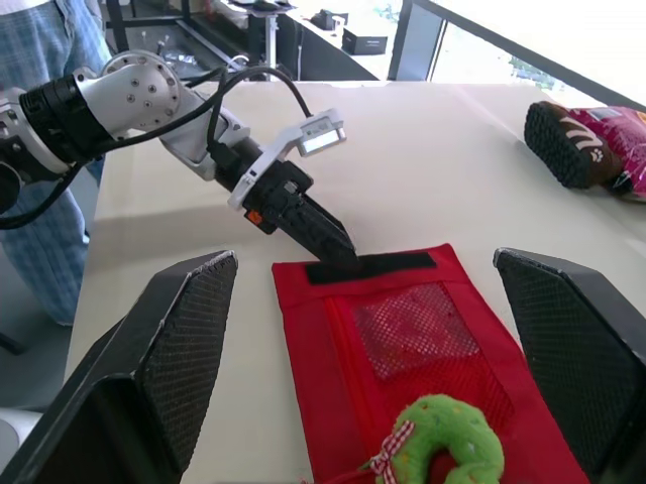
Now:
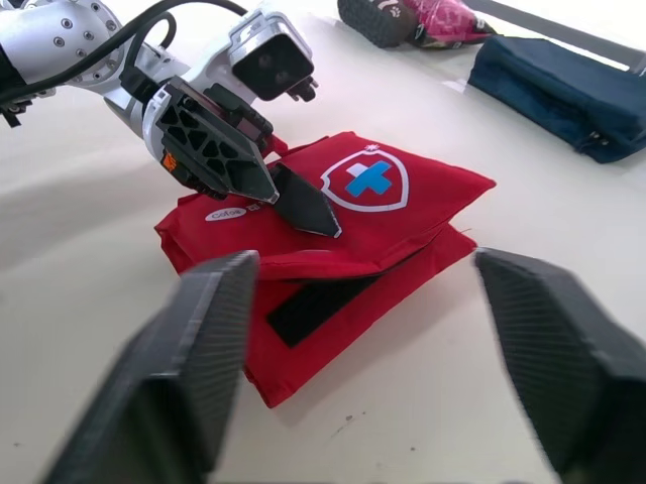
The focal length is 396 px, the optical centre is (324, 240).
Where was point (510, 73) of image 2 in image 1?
out of view
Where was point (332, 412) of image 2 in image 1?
out of view
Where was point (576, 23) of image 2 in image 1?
out of view
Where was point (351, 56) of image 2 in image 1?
[528, 191]
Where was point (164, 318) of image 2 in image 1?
on the gripper
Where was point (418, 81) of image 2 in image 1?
[605, 241]
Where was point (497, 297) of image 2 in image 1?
on the gripper
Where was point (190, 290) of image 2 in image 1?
on the gripper
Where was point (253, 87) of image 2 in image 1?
moved
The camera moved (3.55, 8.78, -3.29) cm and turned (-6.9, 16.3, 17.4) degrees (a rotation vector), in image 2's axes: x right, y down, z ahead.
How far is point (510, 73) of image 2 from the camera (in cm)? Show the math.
In image 1: out of view, so can't triangulate
Estimated depth ≈ 49.7 cm
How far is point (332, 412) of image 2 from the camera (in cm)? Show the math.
In image 1: out of view, so can't triangulate
Estimated depth ≈ 22.1 cm
